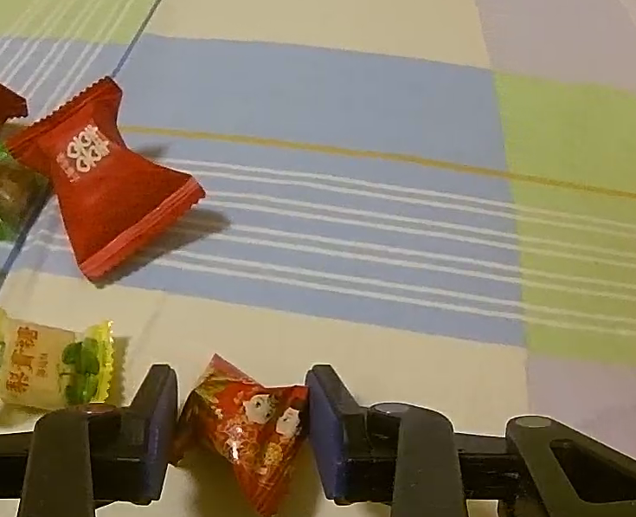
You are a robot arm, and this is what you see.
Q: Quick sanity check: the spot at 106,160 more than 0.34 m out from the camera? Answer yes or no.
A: no
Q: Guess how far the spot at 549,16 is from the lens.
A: 31.7 cm
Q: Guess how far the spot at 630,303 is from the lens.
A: 20.1 cm
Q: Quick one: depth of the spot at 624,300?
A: 20.2 cm
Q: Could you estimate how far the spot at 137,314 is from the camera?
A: 19.5 cm
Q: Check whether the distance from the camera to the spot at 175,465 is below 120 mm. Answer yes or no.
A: no
